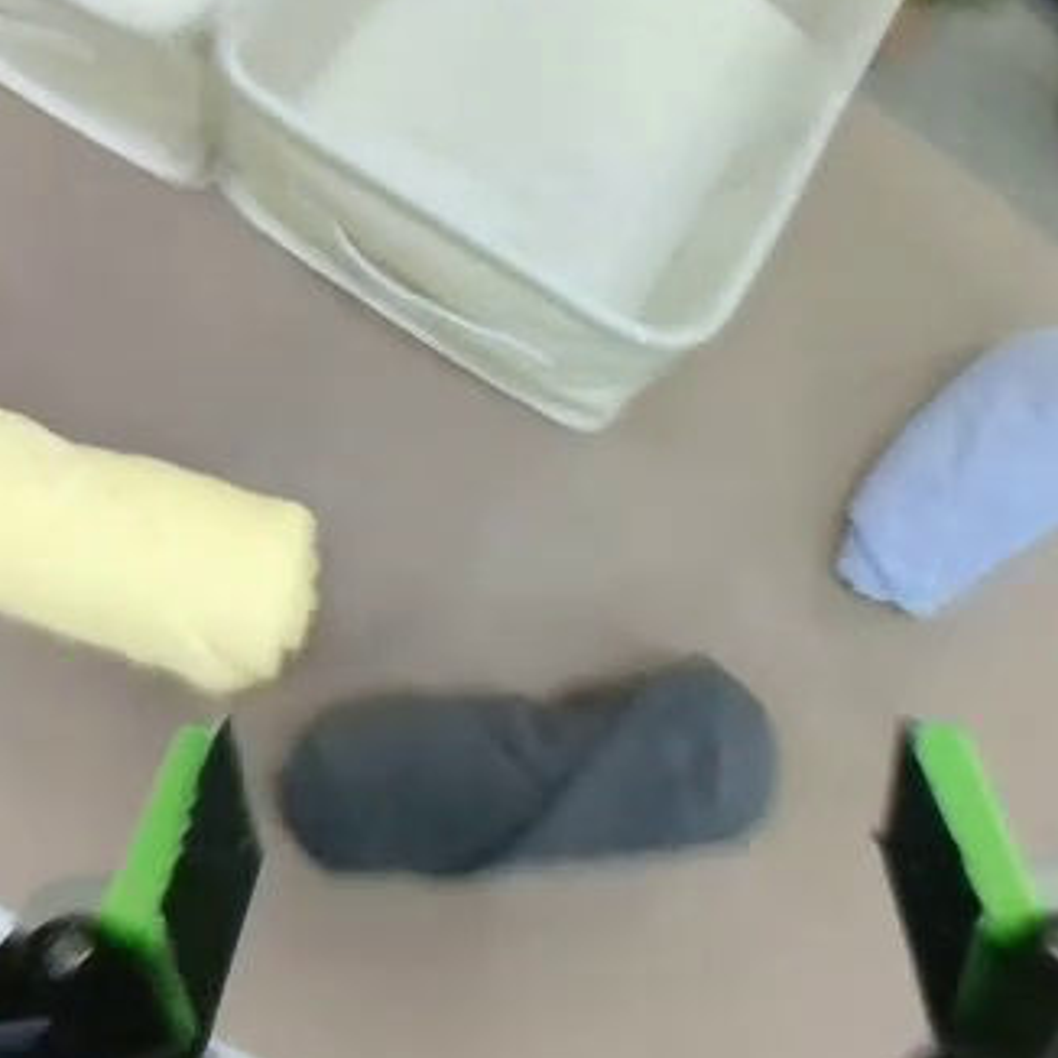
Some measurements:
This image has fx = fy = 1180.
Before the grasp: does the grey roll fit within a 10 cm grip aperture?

yes

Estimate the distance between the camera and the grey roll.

Looks like 45.2 cm.

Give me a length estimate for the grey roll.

I'd say 20.9 cm.

